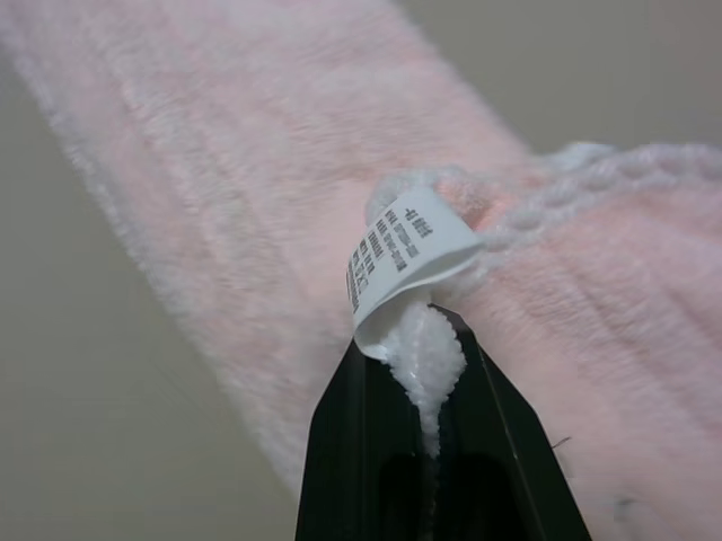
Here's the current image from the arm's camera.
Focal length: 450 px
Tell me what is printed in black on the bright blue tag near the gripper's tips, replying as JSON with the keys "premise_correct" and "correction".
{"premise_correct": false, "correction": "The tag near the gripper's tips is white, not bright blue; it has small dark print that is too unclear to read."}

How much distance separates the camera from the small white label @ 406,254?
Roughly 2.9 inches

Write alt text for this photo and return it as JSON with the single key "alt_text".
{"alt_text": "A dark gripper pinches the white edging of a fluffy pink cloth, beside a small printed tag, above a plain greyish surface."}

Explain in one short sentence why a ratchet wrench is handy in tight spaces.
It can keep turning a fastener with short back-and-forth swings, without being lifted off and repositioned.

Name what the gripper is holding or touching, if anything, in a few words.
White edging of a pink cloth

